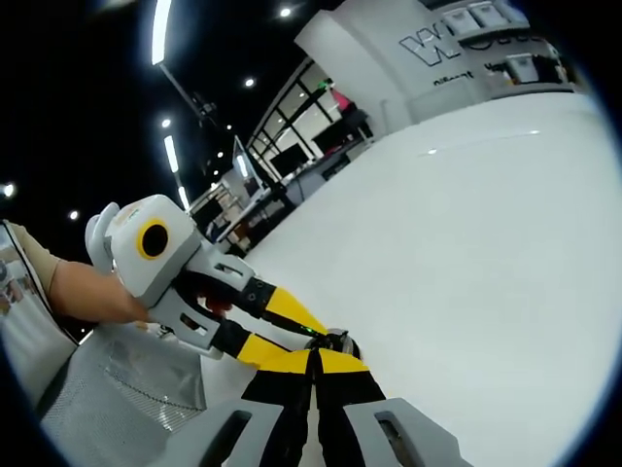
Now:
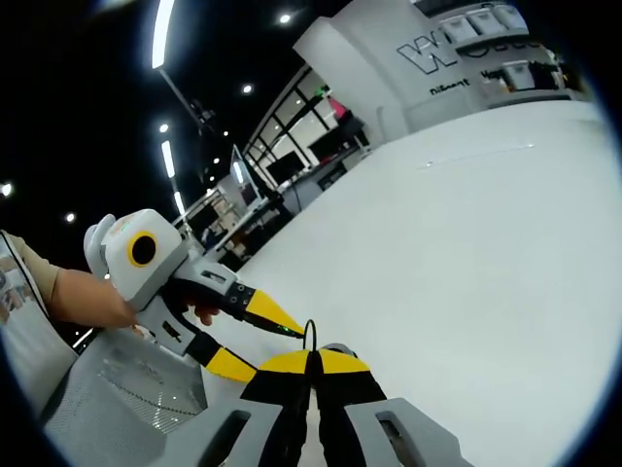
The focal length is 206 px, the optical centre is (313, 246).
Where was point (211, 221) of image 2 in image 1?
[215, 215]
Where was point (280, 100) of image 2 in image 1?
[283, 93]
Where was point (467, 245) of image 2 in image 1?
[470, 230]
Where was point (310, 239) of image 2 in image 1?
[312, 228]
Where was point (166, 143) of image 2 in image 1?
[169, 138]
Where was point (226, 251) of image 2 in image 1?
[231, 244]
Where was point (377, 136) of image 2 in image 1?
[381, 128]
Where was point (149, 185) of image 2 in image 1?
[152, 180]
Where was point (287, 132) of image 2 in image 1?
[290, 125]
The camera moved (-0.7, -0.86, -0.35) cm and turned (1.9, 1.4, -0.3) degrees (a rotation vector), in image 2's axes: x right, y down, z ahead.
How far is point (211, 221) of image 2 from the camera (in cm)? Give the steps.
Same point in image 1: (215, 215)
Lens distortion: too large to triangulate
Estimated depth: about 309.2 cm
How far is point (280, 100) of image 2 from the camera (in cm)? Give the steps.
Same point in image 1: (283, 93)
Lens distortion: too large to triangulate
Estimated depth: about 287.9 cm
